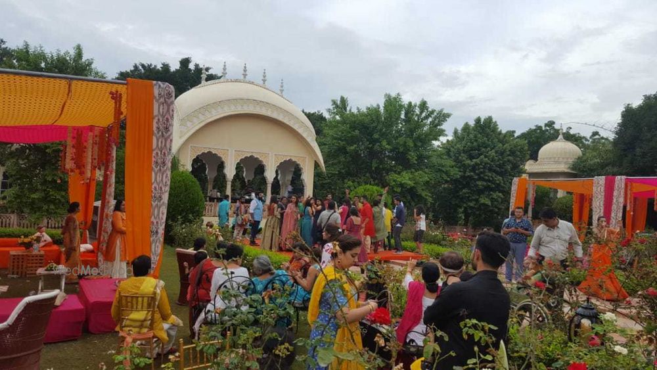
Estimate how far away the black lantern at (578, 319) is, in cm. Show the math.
Edge pixels: (567, 333), (598, 311)
Real span ~ 27.7 cm
Span in the image = sqrt((598 - 567)**2 + (333 - 311)**2) = 38 px
Focal length ~ 460 px
Depth = focal length * real span / span in the image = 460 * 27.7 / 38 = 335.3 cm
